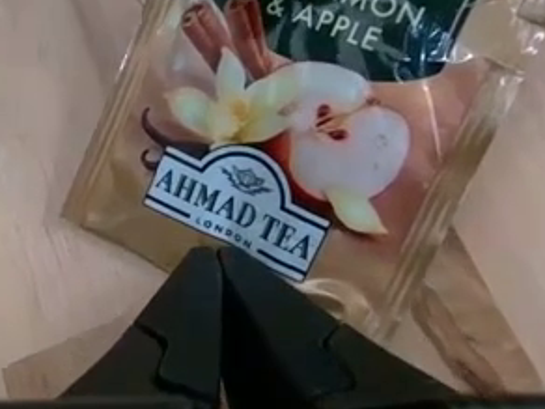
From the lens, the tea sachet @ (325,111) is about 10.0 centimetres away.
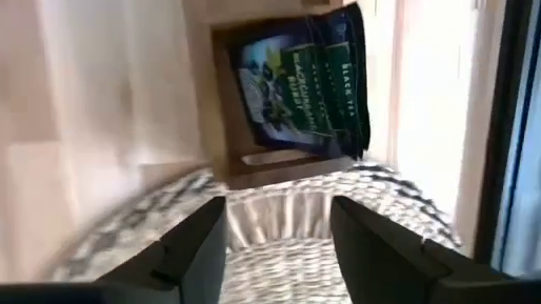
From the lens, the point at (522,229) is about 31.1 centimetres away.
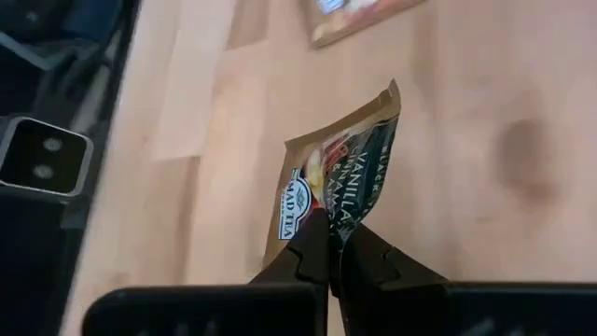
From the lens, the point at (60,224) is about 20.4 centimetres away.
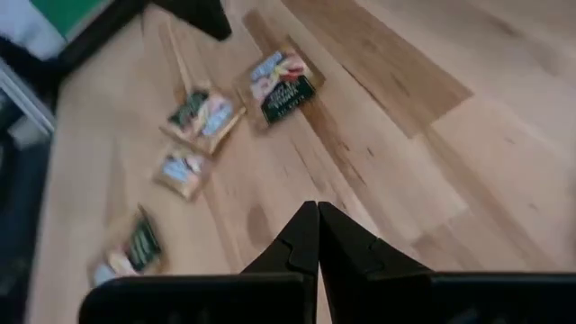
From the lens, the point at (103,106) is about 38.2 centimetres away.
